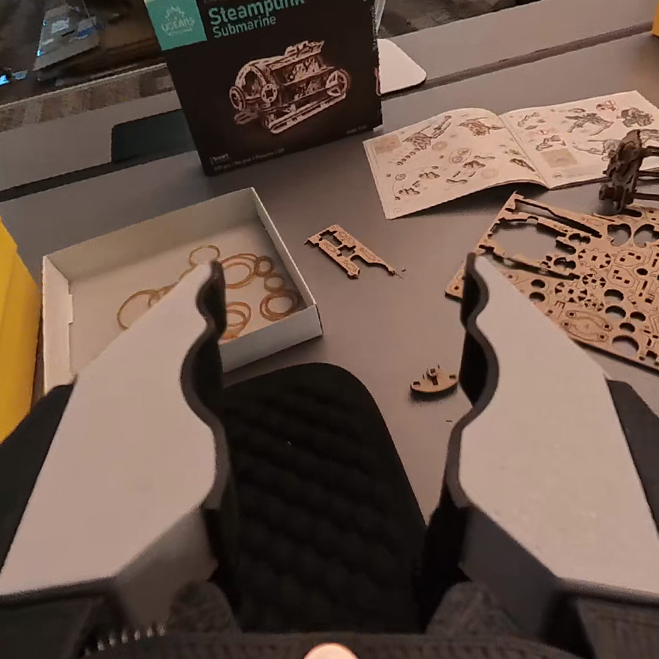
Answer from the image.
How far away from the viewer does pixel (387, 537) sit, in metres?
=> Maybe 0.274 metres.
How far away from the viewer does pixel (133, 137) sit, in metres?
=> Maybe 0.645 metres.
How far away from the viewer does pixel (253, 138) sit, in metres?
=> Maybe 0.541 metres.
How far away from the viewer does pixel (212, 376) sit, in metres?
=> Maybe 0.109 metres.
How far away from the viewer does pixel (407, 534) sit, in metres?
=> Maybe 0.276 metres.
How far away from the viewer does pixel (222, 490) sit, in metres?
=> Maybe 0.074 metres.
